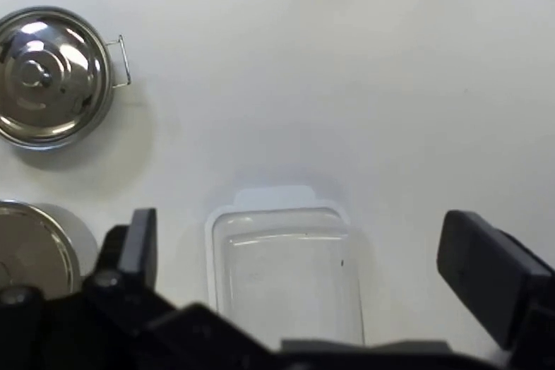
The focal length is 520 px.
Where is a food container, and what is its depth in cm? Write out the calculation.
Pixel: (43, 85)
Edges: (10, 141), (73, 14)
Size in the image = sqrt((73 - 10)**2 + (141 - 14)**2) = 142 px
Physical size ~ 10.2 cm
Distance = focal length * physical size / size in the image = 520 * 10.2 / 142 = 37.4 cm
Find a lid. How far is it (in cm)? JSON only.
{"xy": [2, 247], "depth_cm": 32.7}
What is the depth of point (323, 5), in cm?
38.9
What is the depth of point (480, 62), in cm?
37.8
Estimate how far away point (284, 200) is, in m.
0.387
